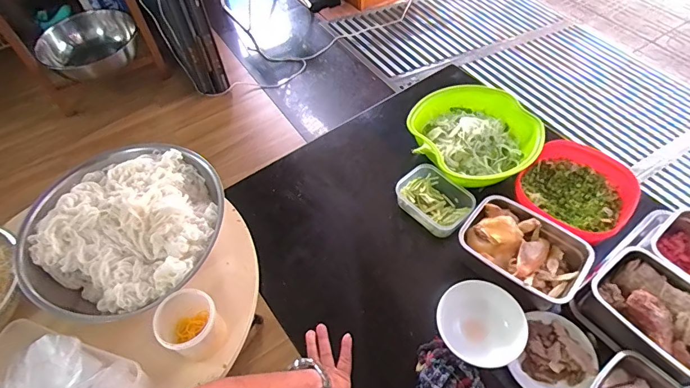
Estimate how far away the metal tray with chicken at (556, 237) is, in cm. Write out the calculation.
Endpoints: (464, 222), (581, 287)
Physical size ≈ 25.5 cm
Apparent size = √((581 - 464)² + (287 - 222)²) = 134 px
Focal length ≈ 420 px
Distance from the camera = focal length × physical size / apparent size = 420 × 25.5 / 134 = 79.9 cm
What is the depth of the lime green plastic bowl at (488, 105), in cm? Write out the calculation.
Endpoints: (407, 128), (544, 128)
Physical size ≈ 31.4 cm
Apparent size = 544 - 407 = 137 px
Distance from the camera = focal length × physical size / apparent size = 420 × 31.4 / 137 = 96.3 cm
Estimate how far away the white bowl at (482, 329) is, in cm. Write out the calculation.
Endpoints: (436, 322), (527, 322)
Physical size ≈ 16.0 cm
Apparent size = 527 - 436 = 91 px
Distance from the camera = focal length × physical size / apparent size = 420 × 16.0 / 91 = 73.8 cm
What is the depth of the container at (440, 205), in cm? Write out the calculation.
Endpoints: (403, 176), (461, 224)
Physical size ≈ 16.1 cm
Apparent size = √((461 - 403)² + (224 - 176)²) = 75 px
Distance from the camera = focal length × physical size / apparent size = 420 × 16.1 / 75 = 90.2 cm
